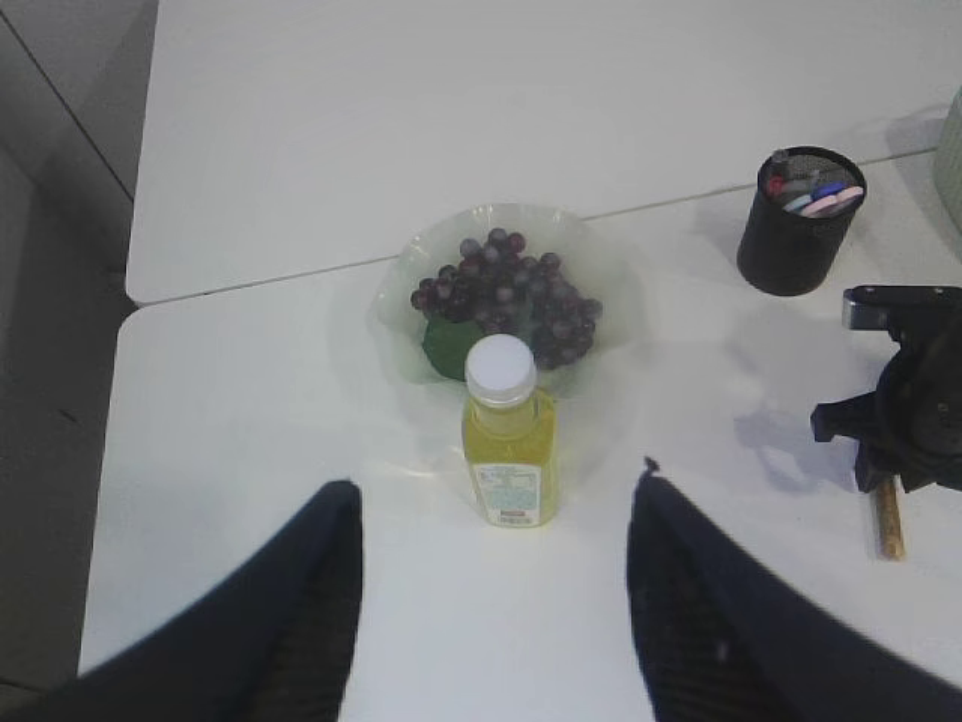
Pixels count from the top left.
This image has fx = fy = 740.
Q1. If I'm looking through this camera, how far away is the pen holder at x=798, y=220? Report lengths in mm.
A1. 582 mm

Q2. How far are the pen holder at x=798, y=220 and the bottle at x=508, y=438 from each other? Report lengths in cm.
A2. 30.5 cm

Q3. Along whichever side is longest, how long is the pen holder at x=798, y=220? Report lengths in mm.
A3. 128 mm

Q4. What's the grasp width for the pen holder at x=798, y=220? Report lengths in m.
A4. 0.079 m

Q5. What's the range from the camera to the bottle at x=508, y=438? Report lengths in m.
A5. 0.457 m

